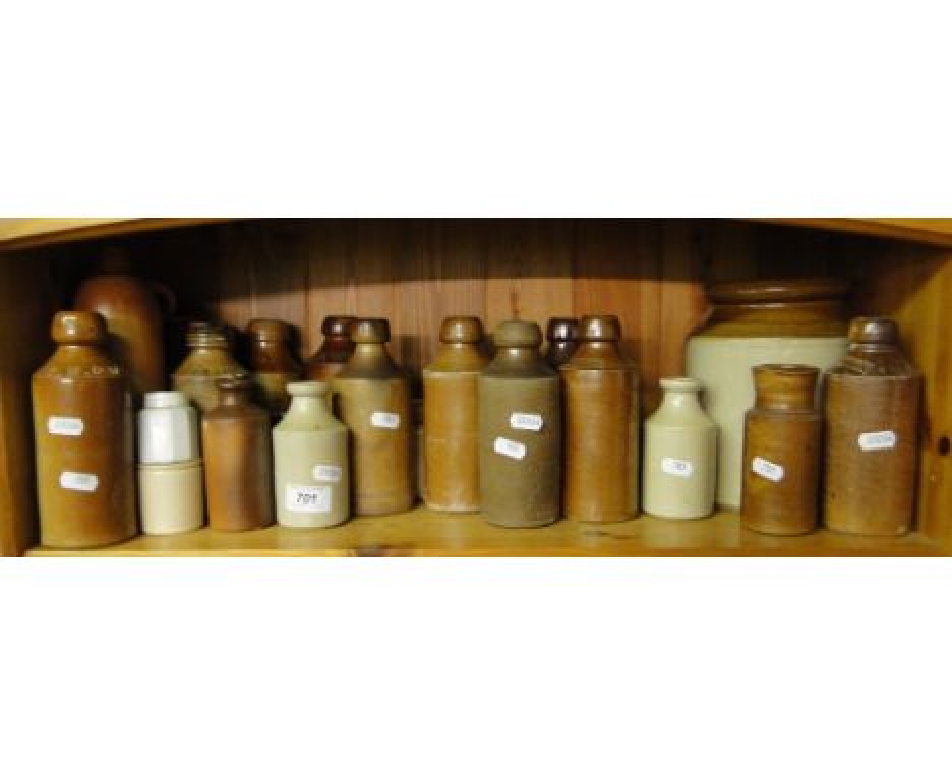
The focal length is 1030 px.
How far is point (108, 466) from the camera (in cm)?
88.4
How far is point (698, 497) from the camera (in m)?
0.940
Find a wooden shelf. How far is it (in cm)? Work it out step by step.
Position in the image: (517, 544)
Opposite edges: (35, 550), (932, 544)
Span in pixels = sqrt((932 - 35)^2 + (550 - 544)^2) = 897 px
Physical span ≈ 77.9 cm
Depth = focal length * physical span / span in pixels = 1030 * 77.9 / 897 = 89.5 cm
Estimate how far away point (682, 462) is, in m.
0.935
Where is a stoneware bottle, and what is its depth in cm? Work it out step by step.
Position in the image: (84, 438)
Opposite edges: (78, 312), (88, 546)
Span in pixels = sqrt((88 - 78)^2 + (546 - 312)^2) = 234 px
Physical span ≈ 19.9 cm
Depth = focal length * physical span / span in pixels = 1030 * 19.9 / 234 = 87.6 cm
